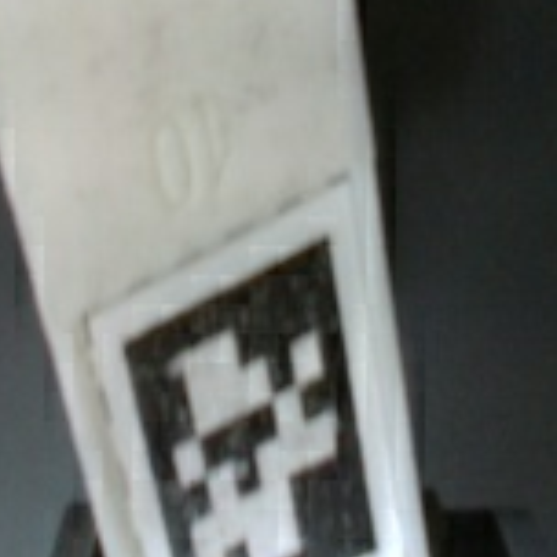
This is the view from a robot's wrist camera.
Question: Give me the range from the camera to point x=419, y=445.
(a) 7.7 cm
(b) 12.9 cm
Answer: (b) 12.9 cm

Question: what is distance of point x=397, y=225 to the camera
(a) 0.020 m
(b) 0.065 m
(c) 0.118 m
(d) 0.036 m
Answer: (c) 0.118 m

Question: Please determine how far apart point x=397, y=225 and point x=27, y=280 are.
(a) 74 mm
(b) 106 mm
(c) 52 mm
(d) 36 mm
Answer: (a) 74 mm

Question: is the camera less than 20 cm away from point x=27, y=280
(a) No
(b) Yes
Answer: (b) Yes

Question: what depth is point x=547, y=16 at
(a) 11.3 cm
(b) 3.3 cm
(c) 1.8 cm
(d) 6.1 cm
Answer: (a) 11.3 cm

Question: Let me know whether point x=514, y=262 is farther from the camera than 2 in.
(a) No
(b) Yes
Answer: (b) Yes

